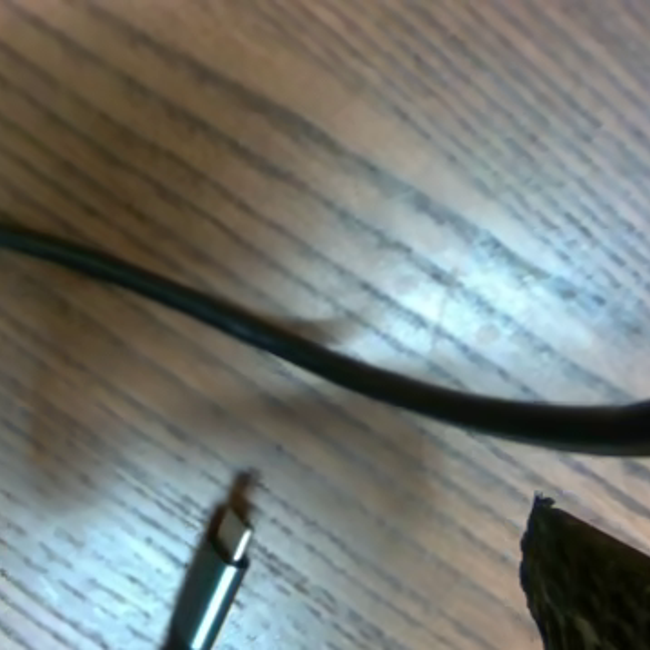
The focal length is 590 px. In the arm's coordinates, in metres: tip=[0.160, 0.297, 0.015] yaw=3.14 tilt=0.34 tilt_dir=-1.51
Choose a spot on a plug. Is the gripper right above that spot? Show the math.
Plug: at (213, 576)
Going straight down, the gripper lands at: (243, 474)
Error right in the image ≈ -0.006 m
Error up in the image ≈ -0.021 m
Image right, in the arm's axes = (cos(yaw), sin(yaw)) = (cos(3.14), sin(3.14)) = (-1.000, 0.002)
Image up, in the arm's axes = (-sin(yaw), cos(yaw)) = (-0.002, -1.000)
Move = error right · image right + error up · image up = -0.006 · (-1.000, 0.002) + (-0.021) · (-0.002, -1.000) = (0.006, 0.021) m
Target = tip + move = (0.160, 0.297) + (0.006, 0.021) = (0.166, 0.318) m
Length of the move = √(0.006² + 0.021²) = 0.022 m
Lined up (within 0.02 m)? 0.022 ≥ 0.02, so no
